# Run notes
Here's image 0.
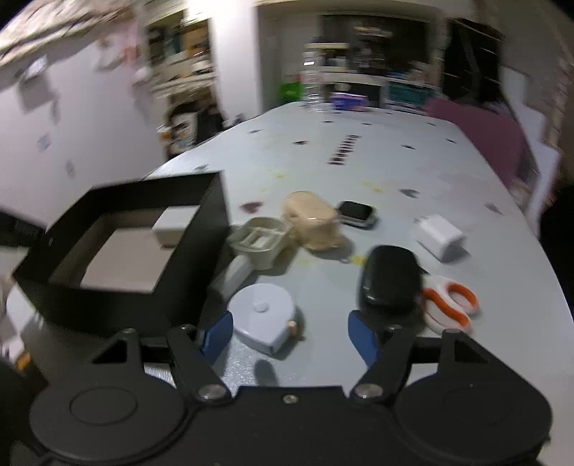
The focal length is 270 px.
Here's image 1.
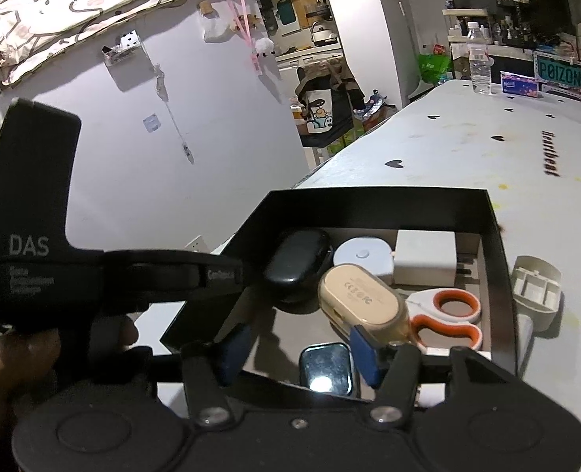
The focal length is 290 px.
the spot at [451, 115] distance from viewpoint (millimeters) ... 532
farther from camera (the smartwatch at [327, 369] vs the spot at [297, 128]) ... spot at [297, 128]
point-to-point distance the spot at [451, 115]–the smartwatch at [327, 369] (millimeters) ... 599
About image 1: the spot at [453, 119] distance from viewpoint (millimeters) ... 514
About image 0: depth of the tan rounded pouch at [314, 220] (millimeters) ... 245
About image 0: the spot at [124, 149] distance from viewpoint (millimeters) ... 1051
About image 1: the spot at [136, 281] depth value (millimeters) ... 107
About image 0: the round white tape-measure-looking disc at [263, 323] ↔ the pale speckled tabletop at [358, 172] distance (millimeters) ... 325
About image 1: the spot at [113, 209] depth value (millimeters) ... 883
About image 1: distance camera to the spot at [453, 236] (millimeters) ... 215
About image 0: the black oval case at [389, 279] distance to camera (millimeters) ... 195
